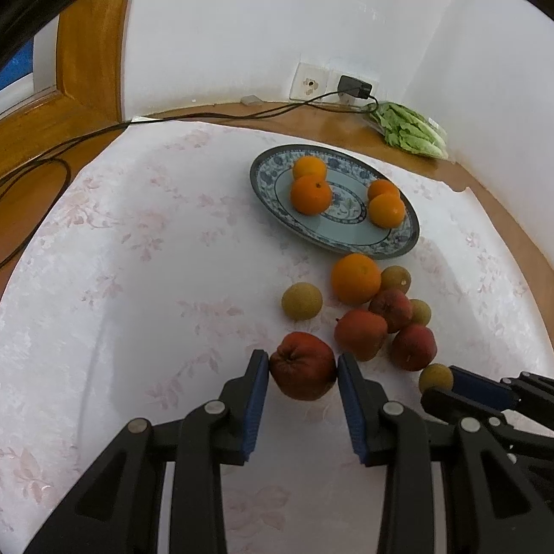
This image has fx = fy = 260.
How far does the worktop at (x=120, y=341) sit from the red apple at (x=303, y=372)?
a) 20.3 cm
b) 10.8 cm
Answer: b) 10.8 cm
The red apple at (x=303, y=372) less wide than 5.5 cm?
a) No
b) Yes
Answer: b) Yes
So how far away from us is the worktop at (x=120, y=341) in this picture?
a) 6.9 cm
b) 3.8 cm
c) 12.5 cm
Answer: c) 12.5 cm
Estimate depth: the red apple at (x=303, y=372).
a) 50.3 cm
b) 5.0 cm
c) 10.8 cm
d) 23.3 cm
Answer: c) 10.8 cm
